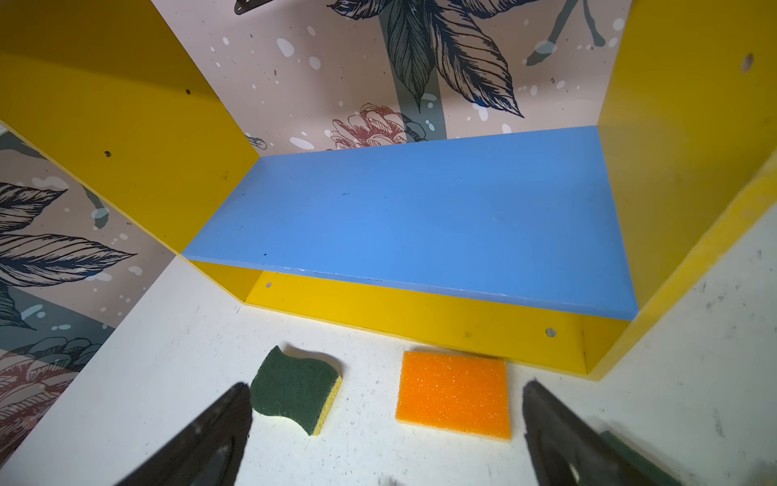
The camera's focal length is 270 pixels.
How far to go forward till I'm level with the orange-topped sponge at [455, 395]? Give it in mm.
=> 128
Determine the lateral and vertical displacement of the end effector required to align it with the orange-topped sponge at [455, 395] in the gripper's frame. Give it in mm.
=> 71 to the right and 178 down
